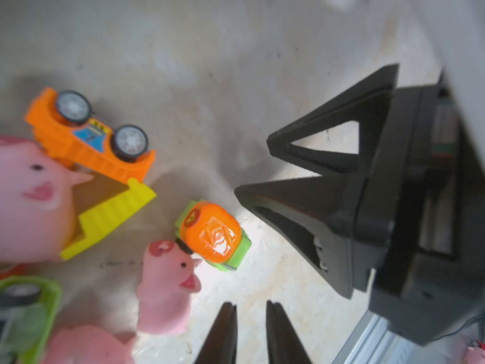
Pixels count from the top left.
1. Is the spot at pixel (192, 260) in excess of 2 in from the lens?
Yes.
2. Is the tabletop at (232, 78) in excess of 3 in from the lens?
Yes.
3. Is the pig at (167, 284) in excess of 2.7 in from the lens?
Yes.
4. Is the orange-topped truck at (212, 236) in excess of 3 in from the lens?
Yes.
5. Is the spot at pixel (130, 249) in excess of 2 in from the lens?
Yes.
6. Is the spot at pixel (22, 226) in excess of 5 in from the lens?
No.
